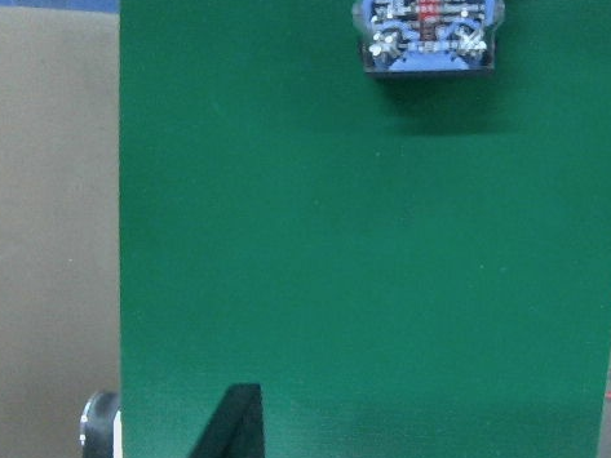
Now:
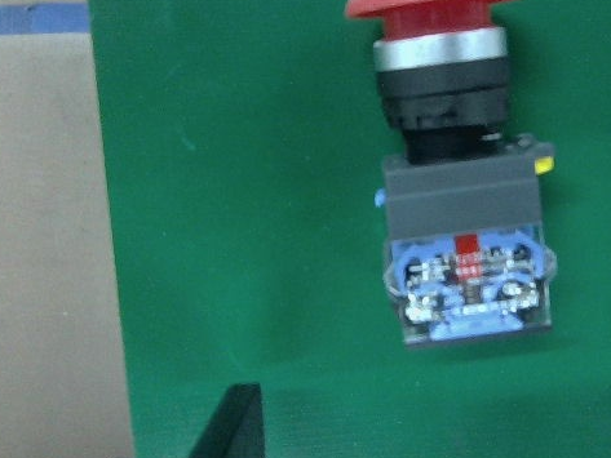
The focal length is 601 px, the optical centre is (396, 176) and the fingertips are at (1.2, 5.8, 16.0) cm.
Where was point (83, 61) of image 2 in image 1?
[110, 37]
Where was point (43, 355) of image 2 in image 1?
[47, 295]
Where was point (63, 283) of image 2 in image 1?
[72, 233]
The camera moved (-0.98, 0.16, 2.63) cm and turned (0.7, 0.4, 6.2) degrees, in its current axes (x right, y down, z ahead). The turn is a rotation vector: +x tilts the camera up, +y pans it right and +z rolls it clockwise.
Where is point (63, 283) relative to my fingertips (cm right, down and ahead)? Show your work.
Same point in image 1: (72, 233)
Lens distortion: small
Corrected for the turn = (72, 233) rotated by (-0.7, -0.4, -6.2) degrees = (75, 276)
Disparity in x = 75 - 63 = 12 px
Pixels from centre = 75 - 396 = -321 px
Depth = (focal length * move right - pixels from centre * move ahead) / disparity = (601 * (-0.98) - (-321) * 2.63) / 12 = (-588.98 - (-844.23)) / 12 = 255.25 / 12 = 21.3 cm
Right of the camera = (x - centre x) * depth / focal length = (63 - 396) * 21.3 / 601 = -11.8 cm
Down from the camera = (y - centre y) * depth / focal length = (283 - 176) * 21.3 / 601 = 3.8 cm
From the fingertips = (right, down, depth) - fingertips = (-11.8, 3.8, 21.3) - (1.2, 5.8, 16.0) = (-13.0, -2.0, 5.3) cm
Would closing now pinch that exact spot? no
